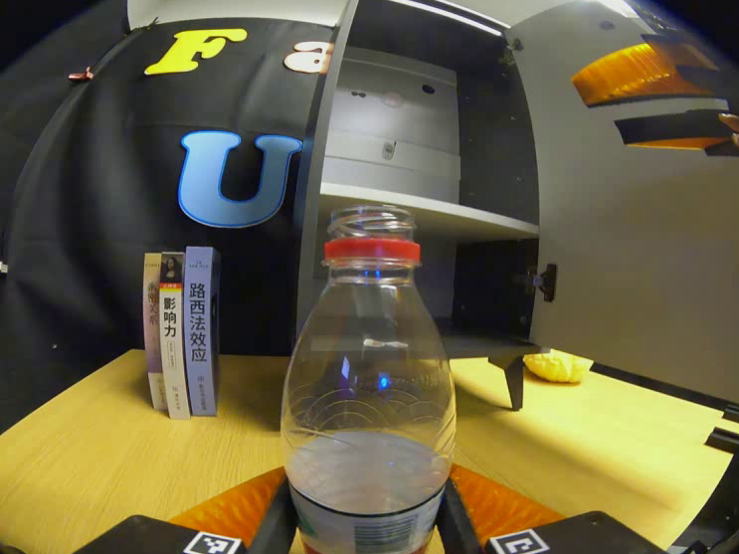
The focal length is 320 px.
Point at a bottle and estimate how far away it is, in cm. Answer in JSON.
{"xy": [368, 394], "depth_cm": 9.4}
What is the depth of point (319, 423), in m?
0.096
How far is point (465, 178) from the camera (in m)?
0.659
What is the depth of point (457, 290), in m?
0.685
